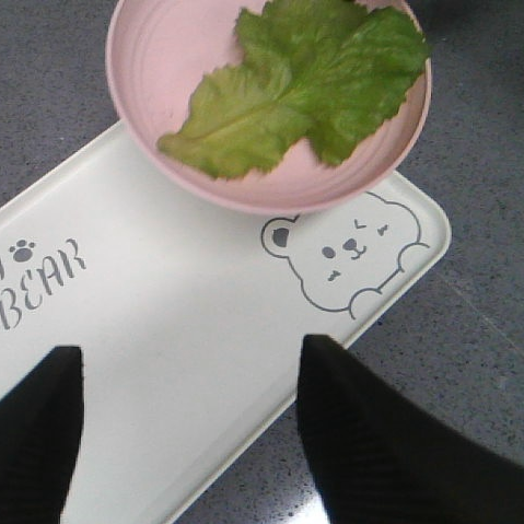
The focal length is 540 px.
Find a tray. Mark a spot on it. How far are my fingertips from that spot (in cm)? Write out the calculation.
Where the fingertips would meet: at (185, 376), depth ≈ 12.0 cm
Tray: at (189, 300), depth ≈ 40.8 cm
Forward = object depth − fingertip depth = 40.8 − 12.0 = 28.8 cm
Right of the fingertips ≈ 0.4 cm
Down from the fingertips ≈ 1.5 cm
Straight-line distance = √(forward² + right² + down²) = √(28.8² + 0.4² + 1.5²) = 28.8 cm
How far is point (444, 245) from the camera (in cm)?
41.2
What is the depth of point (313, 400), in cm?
10.8
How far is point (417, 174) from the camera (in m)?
0.444
